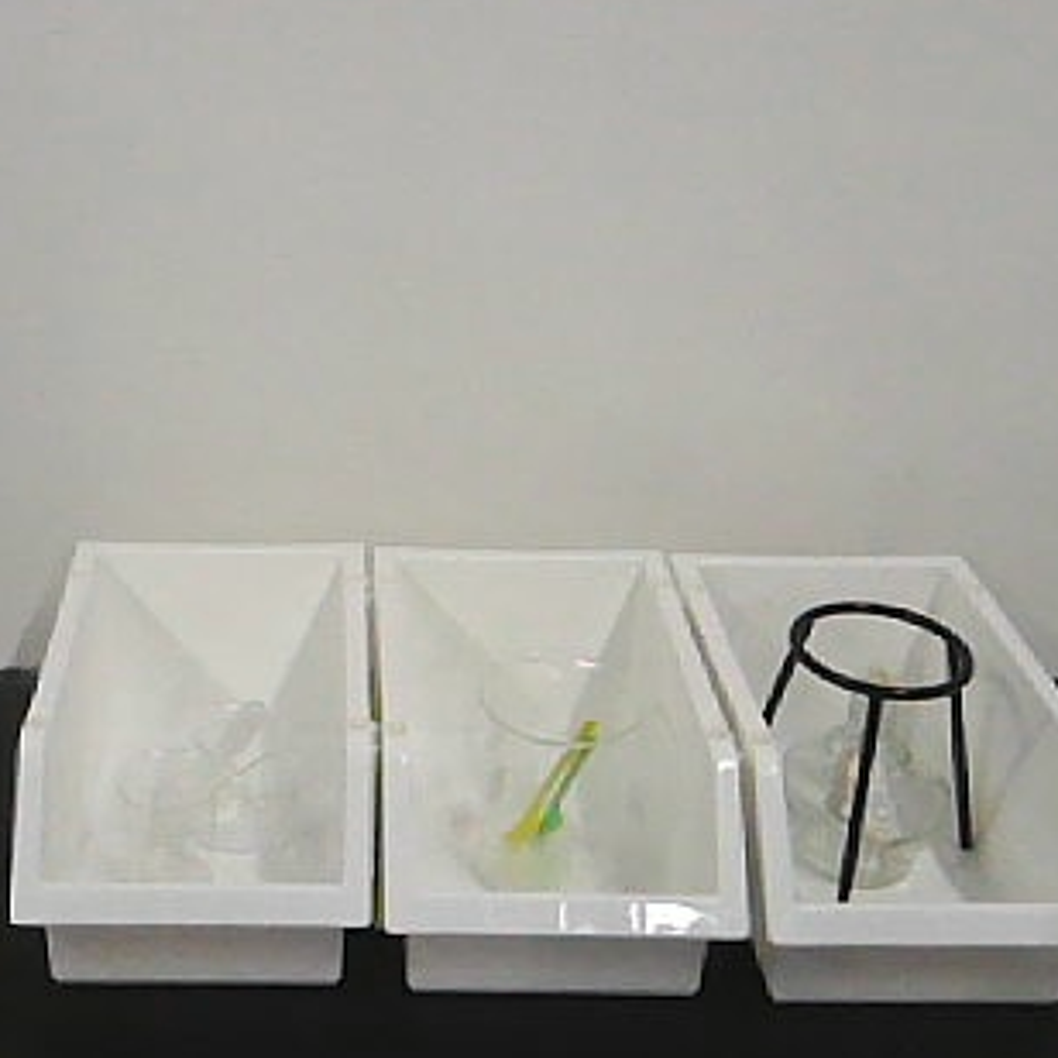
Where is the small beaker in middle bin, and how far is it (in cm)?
(530, 709), 90.5 cm
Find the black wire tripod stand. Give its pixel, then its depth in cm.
(795, 657), 89.6 cm
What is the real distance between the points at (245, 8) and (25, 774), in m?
0.393
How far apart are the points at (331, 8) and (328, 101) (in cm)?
4.6
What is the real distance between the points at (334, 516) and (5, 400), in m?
0.196
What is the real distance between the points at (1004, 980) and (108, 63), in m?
0.606
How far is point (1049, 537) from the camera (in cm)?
96.6
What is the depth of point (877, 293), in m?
0.906
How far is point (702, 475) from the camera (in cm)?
94.3
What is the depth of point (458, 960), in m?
0.744
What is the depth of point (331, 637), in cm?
91.4
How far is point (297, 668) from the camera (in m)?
0.922
